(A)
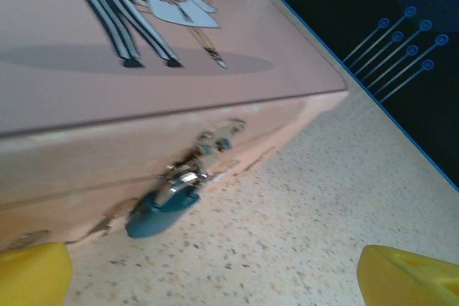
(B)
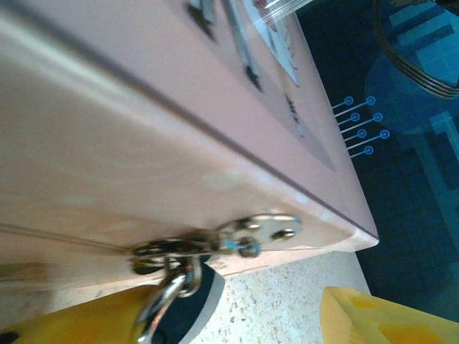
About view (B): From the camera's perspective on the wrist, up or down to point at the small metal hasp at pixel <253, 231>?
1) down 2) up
2) up
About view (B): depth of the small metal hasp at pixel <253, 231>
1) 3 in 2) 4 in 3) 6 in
1) 3 in
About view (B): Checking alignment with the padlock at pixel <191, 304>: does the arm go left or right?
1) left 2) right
1) left
